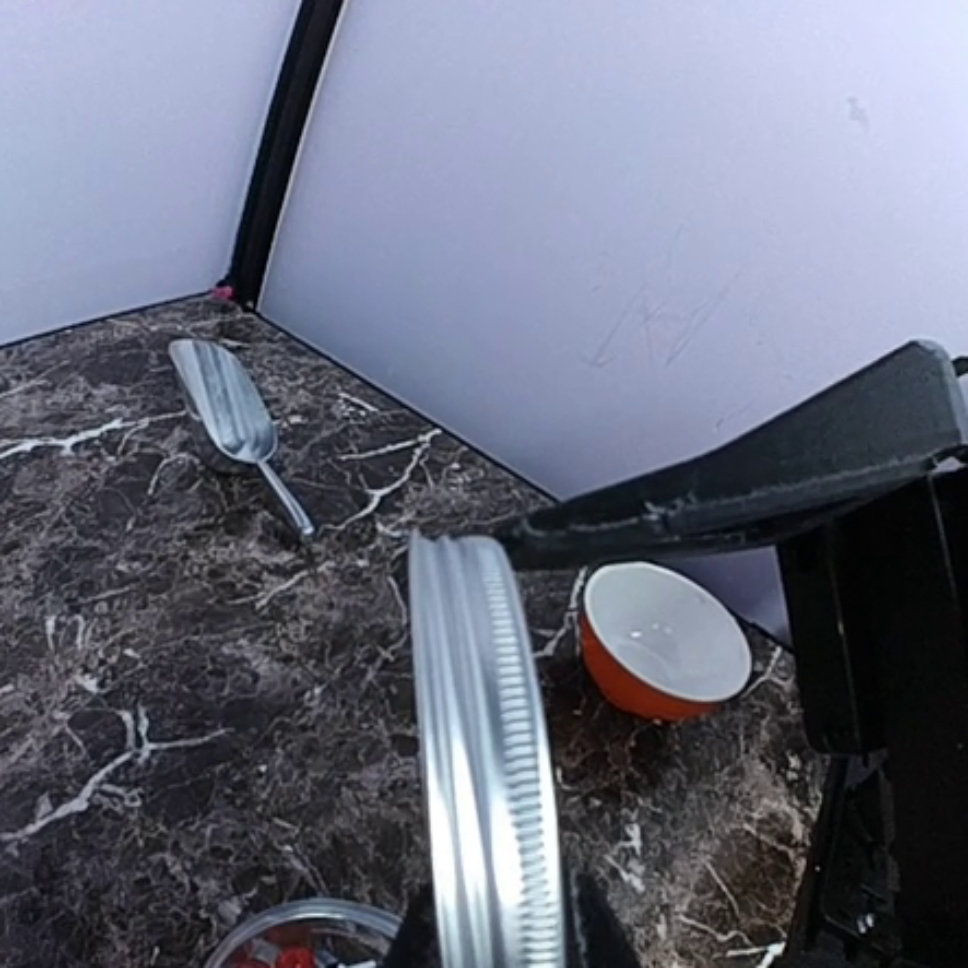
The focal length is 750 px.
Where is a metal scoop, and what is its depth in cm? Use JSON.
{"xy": [226, 403], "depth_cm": 49.1}
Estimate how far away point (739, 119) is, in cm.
51.0
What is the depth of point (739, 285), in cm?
56.1
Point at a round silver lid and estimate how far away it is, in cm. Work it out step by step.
Position in the image: (488, 768)
Opposite edges: (425, 779), (551, 767)
Size in pixels = √((551 - 425)² + (779 - 767)²) = 127 px
True size ≈ 1.2 cm
Distance from the camera = focal length × true size / size in pixels = 750 × 1.2 / 127 = 7.1 cm
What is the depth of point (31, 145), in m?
0.47
